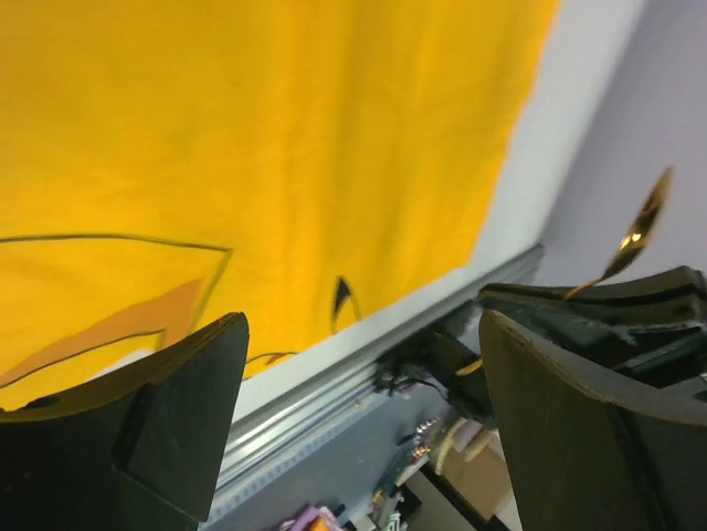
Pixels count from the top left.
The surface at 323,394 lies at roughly 489 mm from the camera.
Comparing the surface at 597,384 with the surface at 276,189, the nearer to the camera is the surface at 597,384.
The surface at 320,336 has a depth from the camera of 412 mm.
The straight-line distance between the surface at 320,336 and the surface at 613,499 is 353 mm.
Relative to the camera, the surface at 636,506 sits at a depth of 65 mm.
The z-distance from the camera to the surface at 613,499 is 69 mm.
